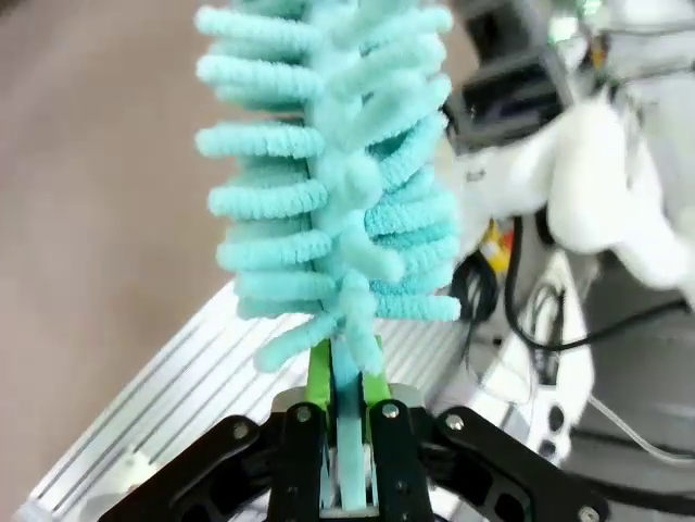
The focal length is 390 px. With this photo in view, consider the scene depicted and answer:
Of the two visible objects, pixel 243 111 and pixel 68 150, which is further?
pixel 243 111

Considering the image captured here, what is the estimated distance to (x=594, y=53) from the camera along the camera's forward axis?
4.861 feet

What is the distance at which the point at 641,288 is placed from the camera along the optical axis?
263.0 centimetres

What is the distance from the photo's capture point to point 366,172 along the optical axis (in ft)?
0.330

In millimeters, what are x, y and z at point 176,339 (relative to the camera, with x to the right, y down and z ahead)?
(-242, 101, 508)

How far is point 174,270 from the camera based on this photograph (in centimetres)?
37.8

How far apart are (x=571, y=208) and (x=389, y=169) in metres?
0.461

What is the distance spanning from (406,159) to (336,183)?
0.023 m

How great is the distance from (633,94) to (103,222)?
269.7 centimetres

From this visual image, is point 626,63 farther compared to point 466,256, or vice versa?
point 626,63

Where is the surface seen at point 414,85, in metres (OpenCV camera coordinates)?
(0.017, -0.047, 0.095)

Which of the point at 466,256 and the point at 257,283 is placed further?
the point at 466,256

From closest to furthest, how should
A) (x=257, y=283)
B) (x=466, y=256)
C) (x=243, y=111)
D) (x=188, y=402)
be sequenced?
(x=257, y=283)
(x=243, y=111)
(x=188, y=402)
(x=466, y=256)

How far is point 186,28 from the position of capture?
0.364m

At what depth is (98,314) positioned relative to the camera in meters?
0.331

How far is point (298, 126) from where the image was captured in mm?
102

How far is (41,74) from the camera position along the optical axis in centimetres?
27.5

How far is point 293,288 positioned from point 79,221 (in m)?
0.324

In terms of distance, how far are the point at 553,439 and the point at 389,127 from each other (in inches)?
46.10

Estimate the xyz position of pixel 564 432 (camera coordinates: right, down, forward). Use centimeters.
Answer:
(65.9, 50.7, 101.8)

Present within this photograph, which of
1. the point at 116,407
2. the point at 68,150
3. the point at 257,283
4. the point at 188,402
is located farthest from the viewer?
the point at 188,402

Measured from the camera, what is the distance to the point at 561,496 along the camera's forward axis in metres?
0.072

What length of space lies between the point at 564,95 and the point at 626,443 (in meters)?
1.312
